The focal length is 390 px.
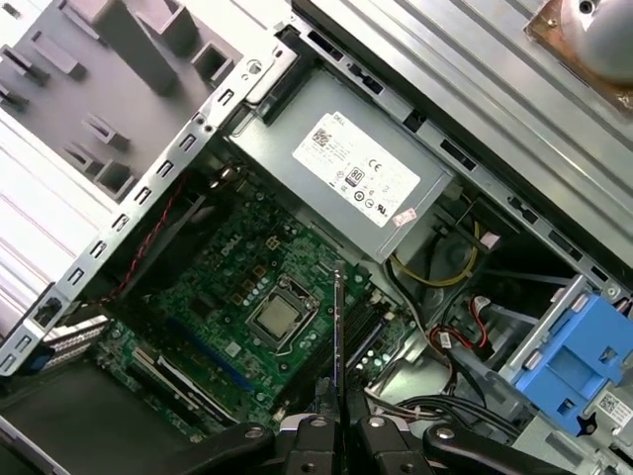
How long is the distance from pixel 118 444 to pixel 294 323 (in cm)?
18.3

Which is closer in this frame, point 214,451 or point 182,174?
point 214,451

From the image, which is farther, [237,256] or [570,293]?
[237,256]

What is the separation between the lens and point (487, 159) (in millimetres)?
247

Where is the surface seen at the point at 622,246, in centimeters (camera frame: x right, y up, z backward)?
(33.5, -0.4, -42.3)

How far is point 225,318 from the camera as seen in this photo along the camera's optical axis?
1.314 ft

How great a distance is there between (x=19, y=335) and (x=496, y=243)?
31.4 cm

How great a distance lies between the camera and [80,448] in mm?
292

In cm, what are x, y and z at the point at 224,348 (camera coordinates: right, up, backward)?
(-9.3, -10.8, -40.0)

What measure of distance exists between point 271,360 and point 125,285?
18.6cm

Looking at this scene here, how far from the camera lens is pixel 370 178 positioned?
0.859 ft

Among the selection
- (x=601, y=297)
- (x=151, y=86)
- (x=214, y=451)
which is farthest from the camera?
(x=151, y=86)

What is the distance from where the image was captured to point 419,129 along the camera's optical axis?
25.3 cm

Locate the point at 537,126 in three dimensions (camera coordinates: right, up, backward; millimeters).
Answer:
(243, 127, -424)

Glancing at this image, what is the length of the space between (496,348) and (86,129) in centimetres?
48.8

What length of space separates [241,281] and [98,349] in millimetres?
164

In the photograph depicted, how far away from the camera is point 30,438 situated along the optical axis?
25.6cm

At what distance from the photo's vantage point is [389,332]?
0.401 m

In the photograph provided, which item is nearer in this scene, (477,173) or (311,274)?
(477,173)

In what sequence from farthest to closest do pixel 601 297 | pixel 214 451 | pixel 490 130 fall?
pixel 490 130 → pixel 601 297 → pixel 214 451

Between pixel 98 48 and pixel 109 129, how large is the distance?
0.317 ft

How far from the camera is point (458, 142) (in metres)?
0.250

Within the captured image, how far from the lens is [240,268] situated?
40.2 centimetres
